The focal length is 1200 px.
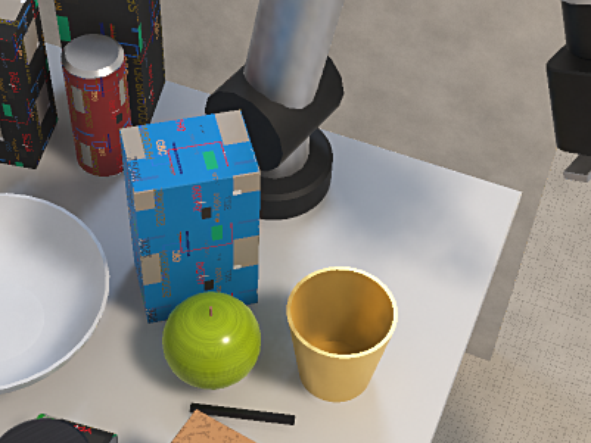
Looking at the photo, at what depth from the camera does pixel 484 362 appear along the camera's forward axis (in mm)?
1823

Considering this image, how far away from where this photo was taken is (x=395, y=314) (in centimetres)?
92.2

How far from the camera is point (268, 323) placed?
3.336ft

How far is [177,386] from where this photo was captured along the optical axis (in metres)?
0.975

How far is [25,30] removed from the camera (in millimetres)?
1023

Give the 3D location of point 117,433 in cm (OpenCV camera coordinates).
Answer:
(-14.1, 16.7, 94.6)

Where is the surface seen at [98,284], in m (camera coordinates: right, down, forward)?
(-0.162, 0.052, 0.991)

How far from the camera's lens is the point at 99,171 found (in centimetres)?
110.0

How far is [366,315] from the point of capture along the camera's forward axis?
0.969 meters

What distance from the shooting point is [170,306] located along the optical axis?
1.000 metres

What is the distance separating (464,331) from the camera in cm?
101.9
